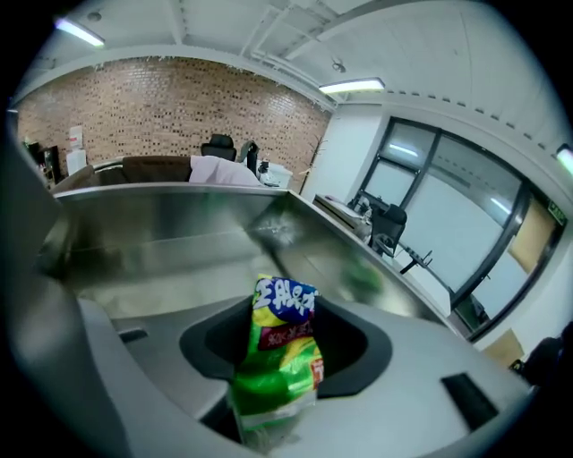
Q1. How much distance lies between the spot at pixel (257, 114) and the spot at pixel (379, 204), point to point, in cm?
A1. ~296.3 cm

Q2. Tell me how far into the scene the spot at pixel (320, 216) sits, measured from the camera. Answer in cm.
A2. ~18.7 cm

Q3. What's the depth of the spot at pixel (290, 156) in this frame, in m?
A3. ~3.072 m

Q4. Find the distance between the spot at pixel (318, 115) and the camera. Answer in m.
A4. ~2.637 m

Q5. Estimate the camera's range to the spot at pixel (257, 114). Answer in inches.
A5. ~87.0 in

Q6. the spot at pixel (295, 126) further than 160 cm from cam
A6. Yes

